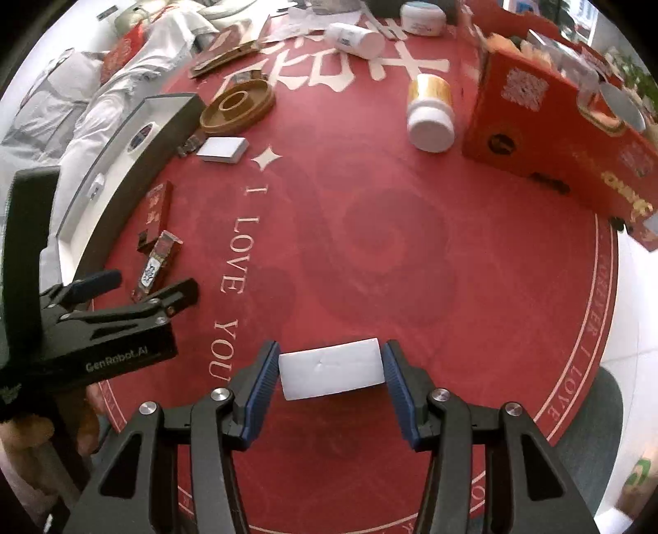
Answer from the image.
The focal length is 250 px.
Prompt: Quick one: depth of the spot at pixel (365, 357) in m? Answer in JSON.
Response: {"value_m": 0.114}

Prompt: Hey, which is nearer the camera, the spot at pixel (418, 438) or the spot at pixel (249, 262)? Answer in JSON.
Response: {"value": "spot at pixel (418, 438)"}

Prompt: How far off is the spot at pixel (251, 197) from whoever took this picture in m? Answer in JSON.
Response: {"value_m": 0.173}

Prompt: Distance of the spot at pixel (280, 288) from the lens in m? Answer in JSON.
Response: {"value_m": 0.150}

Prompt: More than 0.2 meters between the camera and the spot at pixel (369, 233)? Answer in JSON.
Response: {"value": false}

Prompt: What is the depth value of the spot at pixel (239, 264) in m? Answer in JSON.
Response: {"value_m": 0.161}

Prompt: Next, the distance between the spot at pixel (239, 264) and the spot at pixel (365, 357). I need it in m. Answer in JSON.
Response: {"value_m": 0.101}

